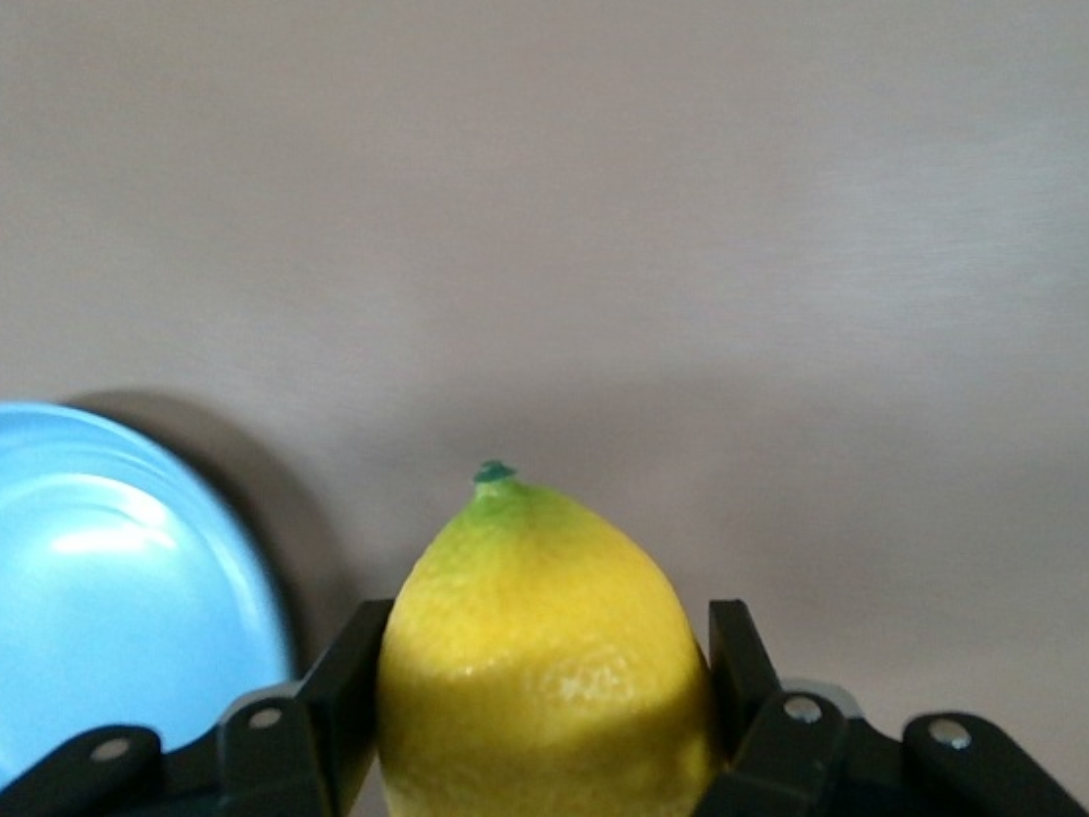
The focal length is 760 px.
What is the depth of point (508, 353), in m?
0.256
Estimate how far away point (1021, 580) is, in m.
0.234
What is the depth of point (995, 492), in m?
0.234
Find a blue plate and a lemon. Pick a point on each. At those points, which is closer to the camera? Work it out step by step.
Blue plate: pixel (126, 606), depth ≈ 26.9 cm
Lemon: pixel (545, 690), depth ≈ 11.9 cm
Comparison: 11.9 < 26.9
Closer to the camera: lemon
